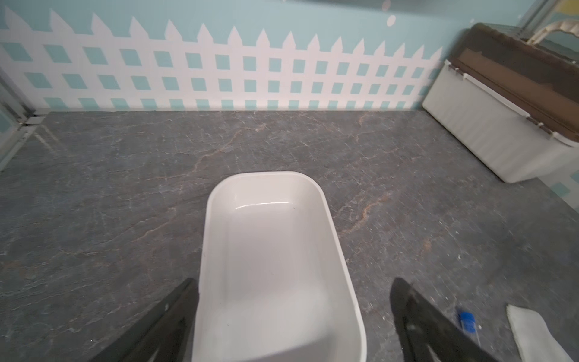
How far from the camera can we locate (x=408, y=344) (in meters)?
0.082

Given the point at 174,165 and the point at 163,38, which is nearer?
the point at 174,165

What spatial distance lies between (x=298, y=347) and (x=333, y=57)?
546 millimetres

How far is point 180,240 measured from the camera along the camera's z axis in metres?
0.294

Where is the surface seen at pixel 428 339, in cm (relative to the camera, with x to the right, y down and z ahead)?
(4.8, 5.4, 7.1)

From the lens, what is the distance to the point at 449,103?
1.829ft

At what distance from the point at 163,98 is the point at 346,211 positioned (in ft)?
1.586

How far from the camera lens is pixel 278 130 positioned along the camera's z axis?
0.477 metres

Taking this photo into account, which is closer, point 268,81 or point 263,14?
point 263,14

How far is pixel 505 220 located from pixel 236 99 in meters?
0.645

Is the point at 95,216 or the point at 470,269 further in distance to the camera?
the point at 470,269

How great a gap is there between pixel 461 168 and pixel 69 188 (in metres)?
0.780

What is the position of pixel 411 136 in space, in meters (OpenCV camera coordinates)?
(0.318, -0.098, 0.540)

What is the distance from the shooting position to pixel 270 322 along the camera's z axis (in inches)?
9.71

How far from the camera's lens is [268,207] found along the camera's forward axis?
33.8cm

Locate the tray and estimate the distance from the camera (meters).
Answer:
[266,175], 0.305 meters

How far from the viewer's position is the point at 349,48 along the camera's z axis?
0.499m

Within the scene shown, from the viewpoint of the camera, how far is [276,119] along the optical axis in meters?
0.499
